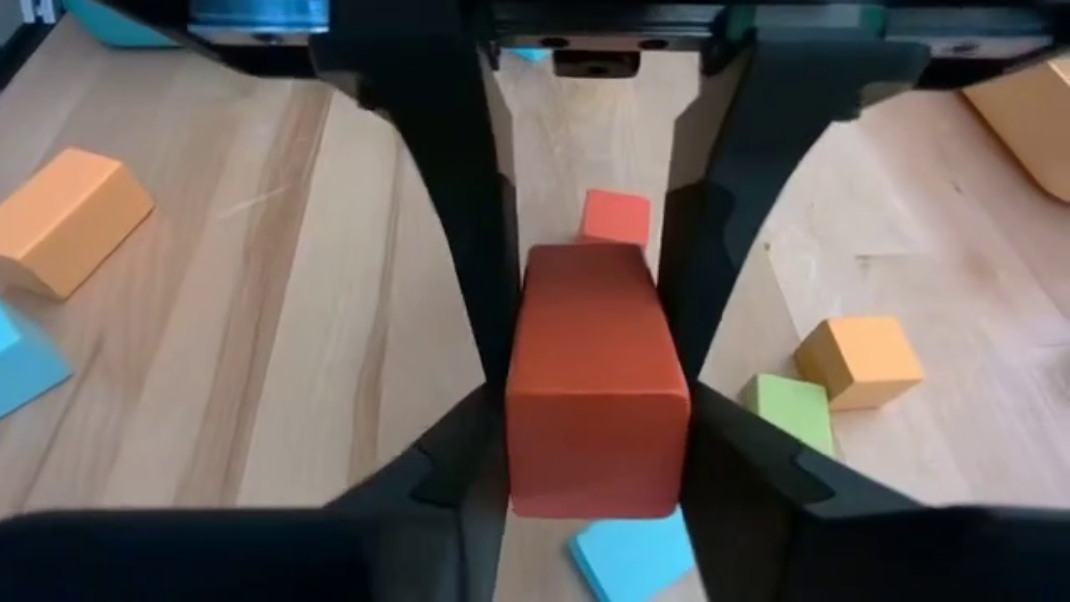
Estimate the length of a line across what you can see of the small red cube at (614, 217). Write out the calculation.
Physical size ≈ 2.9 cm
Endpoints: (584, 212), (648, 224)
Size in pixels = √((648 - 584)² + (224 - 212)²) = 65 px
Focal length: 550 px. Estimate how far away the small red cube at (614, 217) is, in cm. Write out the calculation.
Distance from the camera = focal length · physical size / size in pixels = 550 · 2.9 / 65 = 24.5 cm
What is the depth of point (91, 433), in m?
0.205
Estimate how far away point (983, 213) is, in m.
0.305
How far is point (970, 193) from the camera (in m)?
0.313
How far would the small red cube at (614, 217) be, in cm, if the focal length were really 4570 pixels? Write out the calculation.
Distance from the camera = focal length · physical size / size in pixels = 4570 · 2.9 / 65 = 203.9 cm
